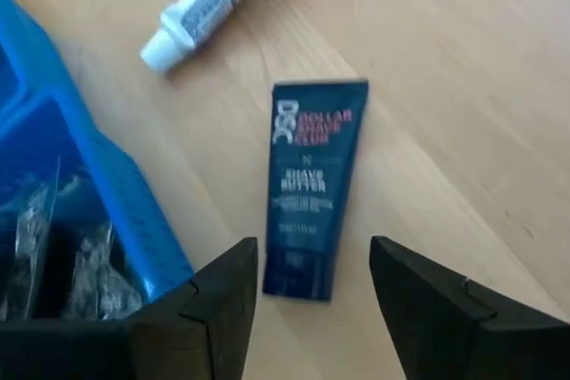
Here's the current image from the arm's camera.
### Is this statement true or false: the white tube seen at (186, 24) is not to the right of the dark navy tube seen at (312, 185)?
True

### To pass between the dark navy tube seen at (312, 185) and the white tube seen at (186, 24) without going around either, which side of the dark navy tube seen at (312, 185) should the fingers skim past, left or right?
Left

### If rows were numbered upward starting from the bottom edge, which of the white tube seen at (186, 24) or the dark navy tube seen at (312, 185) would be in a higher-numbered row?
The white tube

